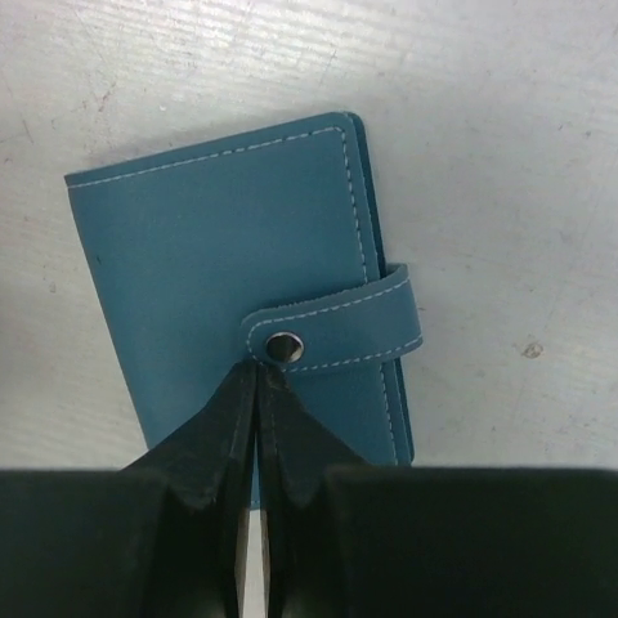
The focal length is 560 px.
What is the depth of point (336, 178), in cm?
13.2
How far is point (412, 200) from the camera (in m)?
0.148
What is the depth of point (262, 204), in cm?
13.5
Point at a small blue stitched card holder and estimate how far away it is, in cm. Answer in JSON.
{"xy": [231, 231], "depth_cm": 13.8}
